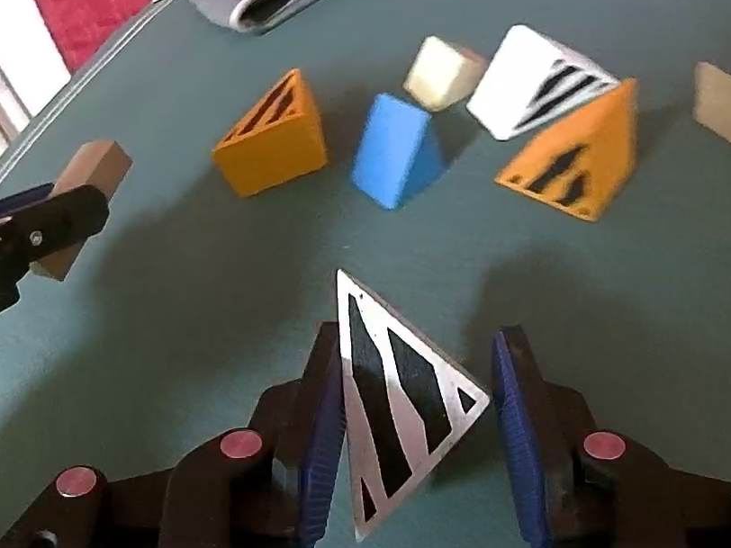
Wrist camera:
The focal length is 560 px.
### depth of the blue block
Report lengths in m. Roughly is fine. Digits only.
0.20

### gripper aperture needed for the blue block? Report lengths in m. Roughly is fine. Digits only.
0.03

